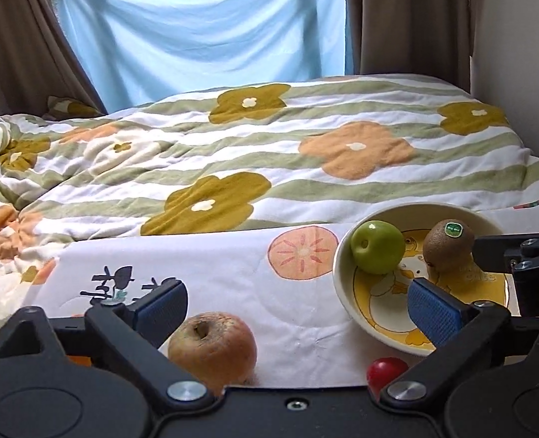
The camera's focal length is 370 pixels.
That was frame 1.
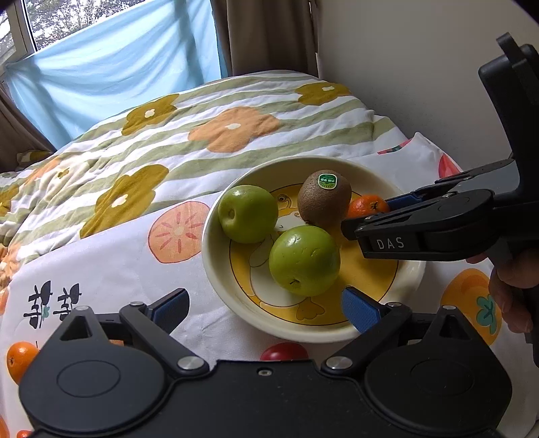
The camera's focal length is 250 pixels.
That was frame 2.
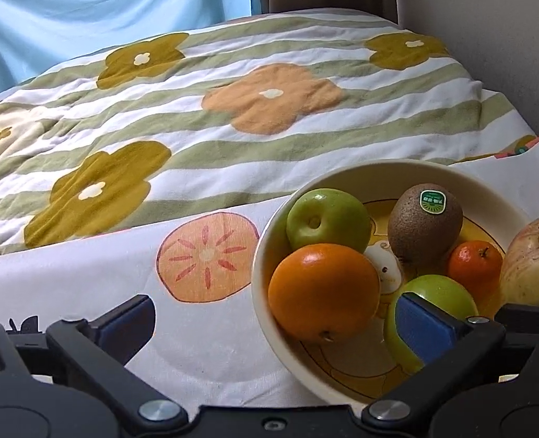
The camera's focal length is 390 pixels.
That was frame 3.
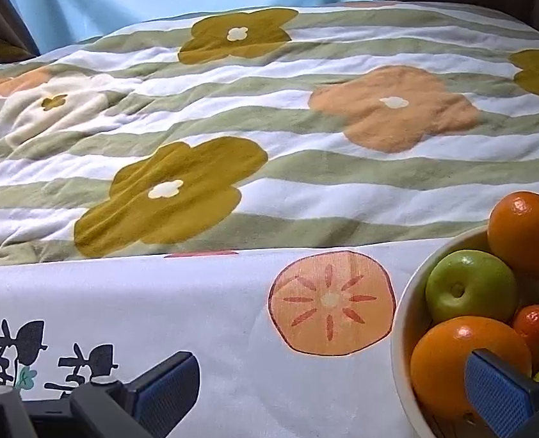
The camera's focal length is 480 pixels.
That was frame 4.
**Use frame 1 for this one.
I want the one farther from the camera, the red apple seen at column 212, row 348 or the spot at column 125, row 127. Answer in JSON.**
{"result": "spot at column 125, row 127"}

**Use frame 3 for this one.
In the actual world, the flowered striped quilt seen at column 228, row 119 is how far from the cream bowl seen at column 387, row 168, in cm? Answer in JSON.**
{"result_cm": 50.7}

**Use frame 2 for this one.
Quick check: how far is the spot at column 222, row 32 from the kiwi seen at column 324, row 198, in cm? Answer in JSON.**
{"result_cm": 131.8}

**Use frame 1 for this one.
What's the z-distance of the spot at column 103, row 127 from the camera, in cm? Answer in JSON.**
{"result_cm": 120.8}

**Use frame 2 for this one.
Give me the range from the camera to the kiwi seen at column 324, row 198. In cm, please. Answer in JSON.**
{"result_cm": 22.2}

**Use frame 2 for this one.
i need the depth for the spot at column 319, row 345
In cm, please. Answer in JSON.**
{"result_cm": 18.1}

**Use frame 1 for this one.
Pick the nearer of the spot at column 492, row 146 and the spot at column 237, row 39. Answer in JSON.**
{"result": "spot at column 492, row 146"}

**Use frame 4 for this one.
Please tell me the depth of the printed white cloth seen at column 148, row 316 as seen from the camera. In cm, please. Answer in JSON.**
{"result_cm": 31.4}

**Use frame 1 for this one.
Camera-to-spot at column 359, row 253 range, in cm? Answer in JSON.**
{"result_cm": 35.1}

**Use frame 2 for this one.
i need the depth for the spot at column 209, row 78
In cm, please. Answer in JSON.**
{"result_cm": 126.2}

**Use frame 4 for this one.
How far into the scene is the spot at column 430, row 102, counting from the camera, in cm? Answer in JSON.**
{"result_cm": 79.2}

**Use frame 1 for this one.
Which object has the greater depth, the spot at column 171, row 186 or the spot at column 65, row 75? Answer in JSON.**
{"result": "spot at column 65, row 75"}

